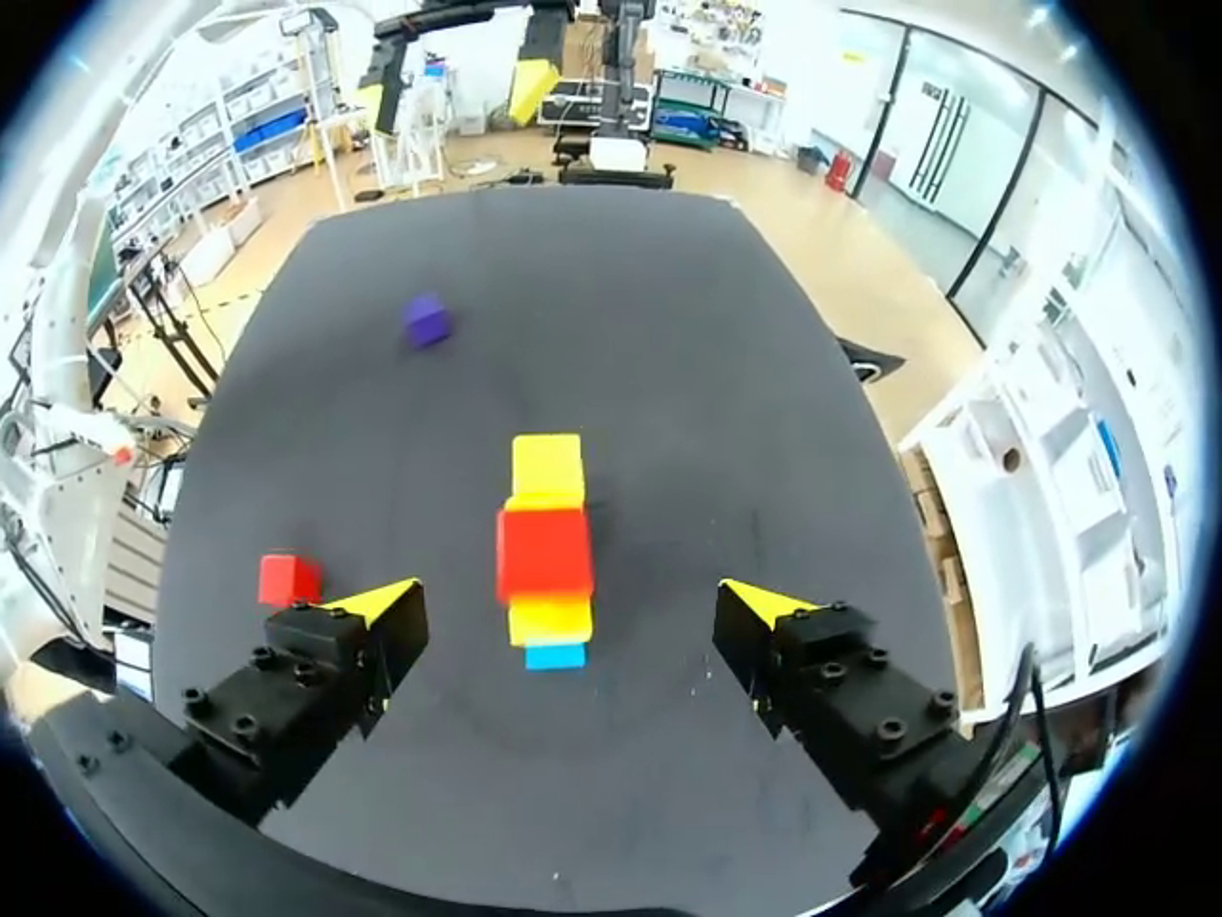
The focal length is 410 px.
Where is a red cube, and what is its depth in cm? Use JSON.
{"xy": [545, 558], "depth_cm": 12.5}
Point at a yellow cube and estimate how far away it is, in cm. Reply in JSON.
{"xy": [541, 621], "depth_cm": 14.2}
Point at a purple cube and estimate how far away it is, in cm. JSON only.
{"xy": [426, 319], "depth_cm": 31.0}
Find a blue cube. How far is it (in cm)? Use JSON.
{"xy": [569, 654], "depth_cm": 18.7}
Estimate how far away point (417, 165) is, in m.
1.923
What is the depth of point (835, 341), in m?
0.381
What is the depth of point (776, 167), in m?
2.958
